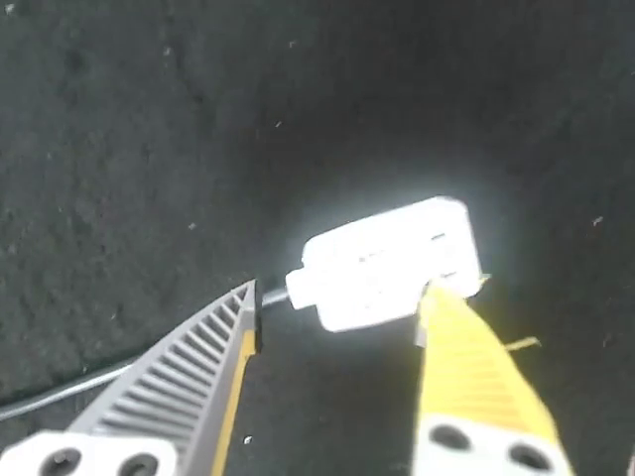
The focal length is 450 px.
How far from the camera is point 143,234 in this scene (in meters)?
0.158

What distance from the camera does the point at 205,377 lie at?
9.0 centimetres

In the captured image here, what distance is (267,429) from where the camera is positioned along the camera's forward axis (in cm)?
16.5

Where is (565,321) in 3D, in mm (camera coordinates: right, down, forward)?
(94, 33, 165)

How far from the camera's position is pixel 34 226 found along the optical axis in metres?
0.156

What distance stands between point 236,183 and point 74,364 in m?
0.086

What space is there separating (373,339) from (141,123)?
0.364 ft

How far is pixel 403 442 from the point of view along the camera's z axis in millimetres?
167

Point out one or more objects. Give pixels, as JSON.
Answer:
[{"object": "white block", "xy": [382, 261]}]

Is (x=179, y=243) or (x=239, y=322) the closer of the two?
(x=239, y=322)

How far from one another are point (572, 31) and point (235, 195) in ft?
0.421

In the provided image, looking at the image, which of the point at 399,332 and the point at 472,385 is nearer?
the point at 472,385

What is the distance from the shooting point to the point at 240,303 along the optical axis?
0.114 metres

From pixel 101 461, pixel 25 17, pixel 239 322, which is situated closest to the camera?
pixel 101 461

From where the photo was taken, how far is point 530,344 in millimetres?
165

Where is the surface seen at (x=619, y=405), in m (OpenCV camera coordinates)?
(0.117, 0.065, 0.168)

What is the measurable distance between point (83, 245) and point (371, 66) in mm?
116

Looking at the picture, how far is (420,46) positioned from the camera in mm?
153
